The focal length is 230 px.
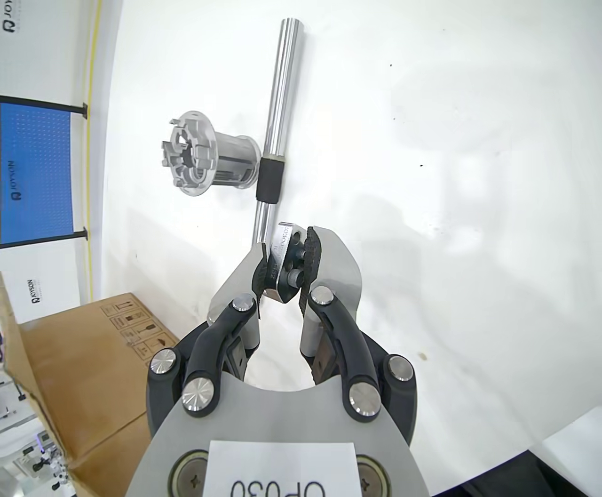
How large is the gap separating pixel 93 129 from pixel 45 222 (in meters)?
1.214

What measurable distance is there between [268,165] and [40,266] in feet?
12.236

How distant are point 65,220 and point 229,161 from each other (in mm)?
3423

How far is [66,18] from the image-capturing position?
1.658 m

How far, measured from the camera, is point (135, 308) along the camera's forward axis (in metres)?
0.362

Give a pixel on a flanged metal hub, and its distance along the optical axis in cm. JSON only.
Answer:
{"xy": [207, 155], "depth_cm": 14.8}

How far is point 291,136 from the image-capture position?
0.168 metres

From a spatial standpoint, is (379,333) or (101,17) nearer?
(379,333)

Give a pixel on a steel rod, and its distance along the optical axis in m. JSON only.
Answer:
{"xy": [274, 135], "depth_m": 0.162}

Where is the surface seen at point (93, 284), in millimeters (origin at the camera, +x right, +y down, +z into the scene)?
(-2545, 594, 2896)

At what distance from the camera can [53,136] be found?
6.727ft

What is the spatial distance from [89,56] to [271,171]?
3.009m

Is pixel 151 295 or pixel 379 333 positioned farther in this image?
pixel 151 295

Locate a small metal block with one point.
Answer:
(283, 266)

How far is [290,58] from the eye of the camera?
145 mm

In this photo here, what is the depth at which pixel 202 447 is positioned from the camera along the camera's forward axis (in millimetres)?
53

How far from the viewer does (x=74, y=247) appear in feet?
8.929

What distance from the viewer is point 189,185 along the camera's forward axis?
163mm

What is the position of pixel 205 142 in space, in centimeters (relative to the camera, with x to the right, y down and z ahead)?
(-5.3, -6.3, 14.6)

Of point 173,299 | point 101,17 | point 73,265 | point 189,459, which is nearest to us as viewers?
point 189,459
